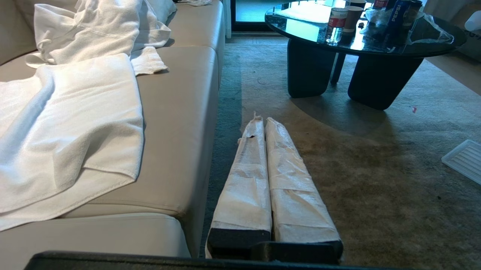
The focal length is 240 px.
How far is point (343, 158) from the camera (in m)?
1.14
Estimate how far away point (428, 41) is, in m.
1.07
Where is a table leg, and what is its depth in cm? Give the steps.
Pixel: (383, 73)
Opposite edges: (355, 67), (404, 85)
Size in pixels = √((404 − 355)² + (85 − 67)²) = 52 px
Physical size ≈ 27.2 cm
Distance from the camera = focal length × physical size ÷ size in pixels = 240 × 27.2 ÷ 52 = 125.5 cm
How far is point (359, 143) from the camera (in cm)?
122.1
